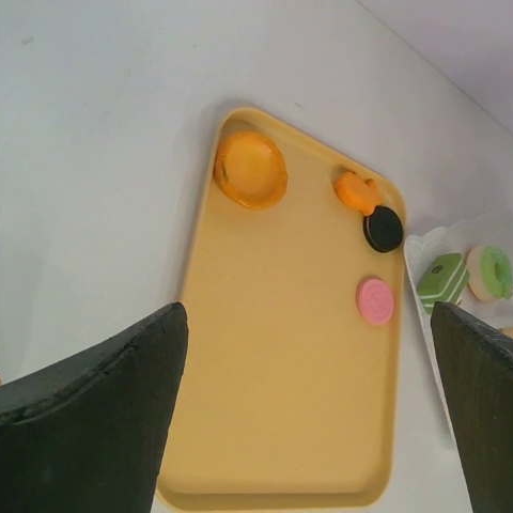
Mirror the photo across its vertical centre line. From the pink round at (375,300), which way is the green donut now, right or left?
left
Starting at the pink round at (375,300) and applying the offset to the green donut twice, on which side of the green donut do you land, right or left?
right
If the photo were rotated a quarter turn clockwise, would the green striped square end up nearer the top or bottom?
bottom
